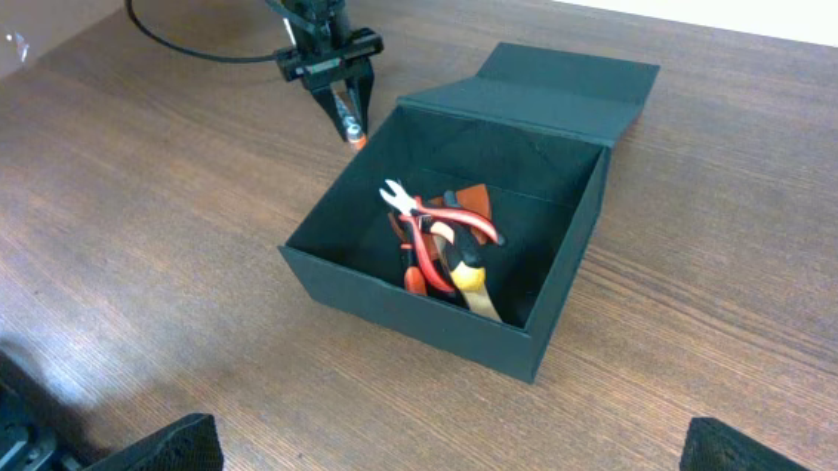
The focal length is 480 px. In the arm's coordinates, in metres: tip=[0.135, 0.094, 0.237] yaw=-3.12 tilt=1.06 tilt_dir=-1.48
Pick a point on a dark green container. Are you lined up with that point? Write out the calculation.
Dark green container: pixel (515, 131)
Where the gripper would land if lowered straight down: below the image
Gap right in the image ≈ 0.032 m
Gap up in the image ≈ 0.305 m
Image right, in the arm's axes = (cos(yaw), sin(yaw)) = (cos(-3.12), sin(-3.12)) = (-1.000, -0.022)
Image up, in the arm's axes = (-sin(yaw), cos(yaw)) = (0.022, -1.000)
Move = gap right * image right + gap up * image up = 0.032 * (-1.000, -0.022) + 0.305 * (0.022, -1.000) = (-0.025, -0.306) m
Goal = tip + move = (0.135, 0.094) + (-0.025, -0.306) = (0.110, -0.212) m
Distance to move = sqrt((-0.025)^2 + (-0.306)^2) = 0.307 m
Lined up (within 0.02 m)? 0.307 >= 0.02, so no
